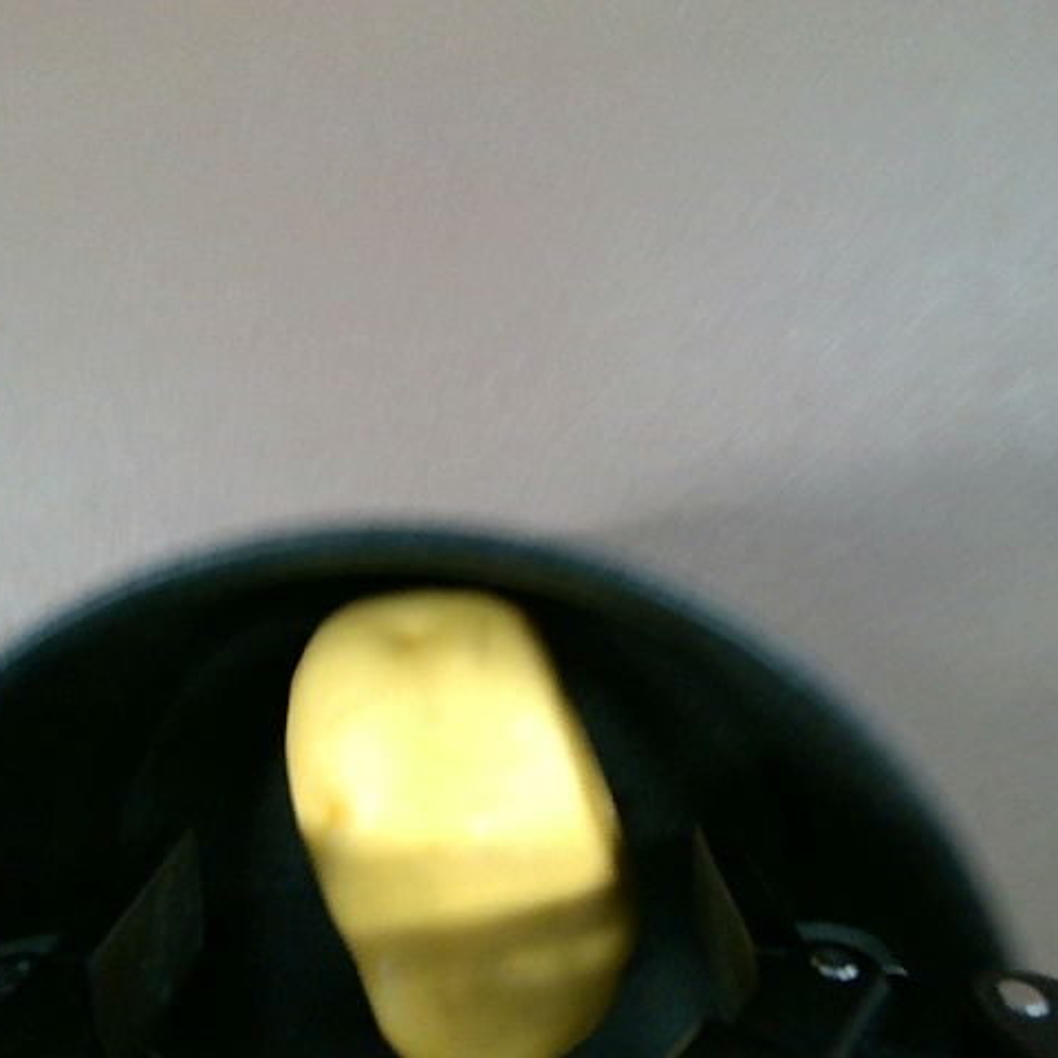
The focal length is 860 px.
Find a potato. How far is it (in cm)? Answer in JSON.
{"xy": [448, 814], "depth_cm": 13.8}
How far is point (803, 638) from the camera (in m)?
0.195
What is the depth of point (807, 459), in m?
0.195
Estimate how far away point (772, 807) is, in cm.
18.0
